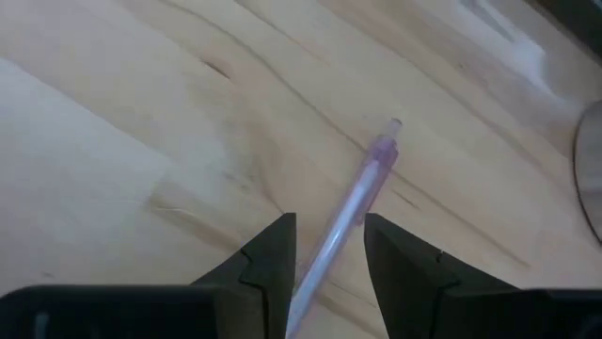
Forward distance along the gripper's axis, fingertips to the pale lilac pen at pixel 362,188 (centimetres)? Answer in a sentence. Looking down the gripper's axis, the fingertips are behind the pale lilac pen at pixel 362,188 by 4 centimetres.
